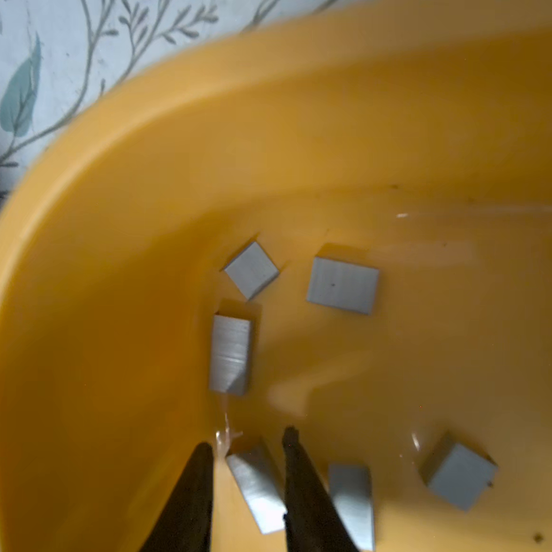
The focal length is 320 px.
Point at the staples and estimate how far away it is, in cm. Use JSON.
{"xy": [257, 489], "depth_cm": 10.5}
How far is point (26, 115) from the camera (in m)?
0.12
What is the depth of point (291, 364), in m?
0.10
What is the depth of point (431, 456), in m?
0.10
